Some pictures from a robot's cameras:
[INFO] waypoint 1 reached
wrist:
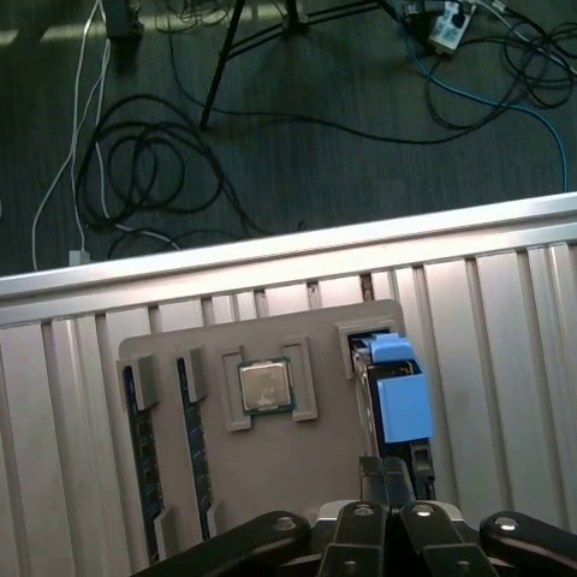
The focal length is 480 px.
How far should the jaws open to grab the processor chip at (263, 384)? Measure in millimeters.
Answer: 33 mm.
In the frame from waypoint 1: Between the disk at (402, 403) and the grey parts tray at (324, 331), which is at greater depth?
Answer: The grey parts tray.
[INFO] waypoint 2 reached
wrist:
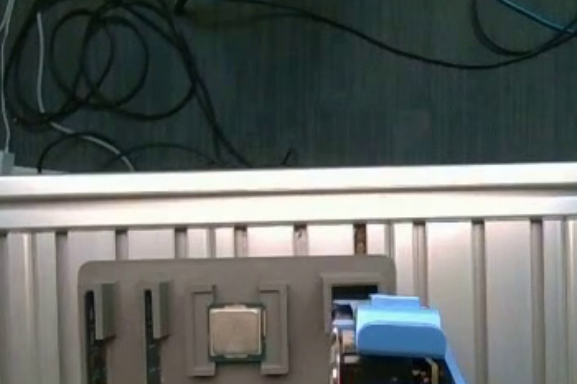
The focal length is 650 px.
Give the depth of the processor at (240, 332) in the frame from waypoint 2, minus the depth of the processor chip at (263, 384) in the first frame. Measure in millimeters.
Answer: 85 mm.
